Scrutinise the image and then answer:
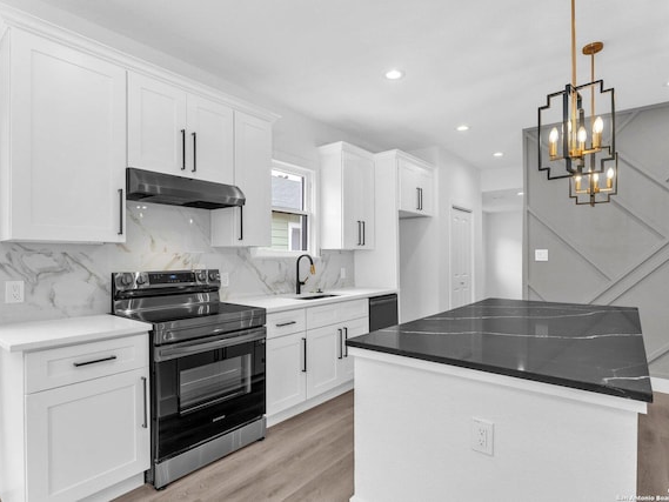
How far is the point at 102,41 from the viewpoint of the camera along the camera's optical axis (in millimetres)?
2517

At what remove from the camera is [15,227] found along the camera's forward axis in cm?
194

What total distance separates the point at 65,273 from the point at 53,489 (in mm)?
1120

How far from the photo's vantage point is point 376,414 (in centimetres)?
169

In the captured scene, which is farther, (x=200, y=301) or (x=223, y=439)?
(x=200, y=301)

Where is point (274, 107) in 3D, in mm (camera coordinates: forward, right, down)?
(3633, -547, -1314)

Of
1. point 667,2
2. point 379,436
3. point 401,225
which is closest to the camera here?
point 379,436

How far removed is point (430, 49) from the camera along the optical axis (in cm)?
272

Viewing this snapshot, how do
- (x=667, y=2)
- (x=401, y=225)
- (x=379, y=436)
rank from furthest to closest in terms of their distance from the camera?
1. (x=401, y=225)
2. (x=667, y=2)
3. (x=379, y=436)

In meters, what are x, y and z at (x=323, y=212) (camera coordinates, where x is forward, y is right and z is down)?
(4.06, -0.11, -0.40)

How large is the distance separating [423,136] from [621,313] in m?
2.99

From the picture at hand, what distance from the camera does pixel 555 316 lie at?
7.40 ft

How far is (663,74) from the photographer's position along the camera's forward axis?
3120 mm

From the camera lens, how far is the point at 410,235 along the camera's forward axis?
5.28 metres

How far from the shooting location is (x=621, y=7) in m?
2.23

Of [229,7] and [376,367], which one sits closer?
[376,367]

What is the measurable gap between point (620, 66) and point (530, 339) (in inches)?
101

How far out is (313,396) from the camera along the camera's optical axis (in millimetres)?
3165

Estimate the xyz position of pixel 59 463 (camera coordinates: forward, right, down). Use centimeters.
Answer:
(183, -125, 97)

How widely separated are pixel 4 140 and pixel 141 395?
57.3 inches

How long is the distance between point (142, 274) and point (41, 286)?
533 millimetres

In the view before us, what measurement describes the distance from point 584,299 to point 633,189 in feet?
3.92
